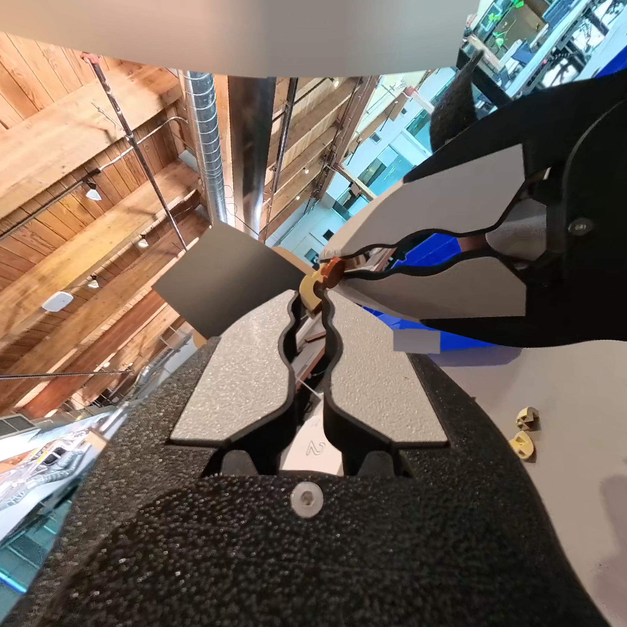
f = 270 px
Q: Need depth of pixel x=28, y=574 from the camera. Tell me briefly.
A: Close to 443.8 cm.
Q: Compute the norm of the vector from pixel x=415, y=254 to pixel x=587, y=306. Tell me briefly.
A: About 48.1 cm apart.
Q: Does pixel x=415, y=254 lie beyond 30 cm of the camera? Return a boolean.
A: true
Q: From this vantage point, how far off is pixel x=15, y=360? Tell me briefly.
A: Estimated at 361.5 cm.
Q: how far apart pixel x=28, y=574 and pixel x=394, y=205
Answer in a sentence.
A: I get 787.2 cm.
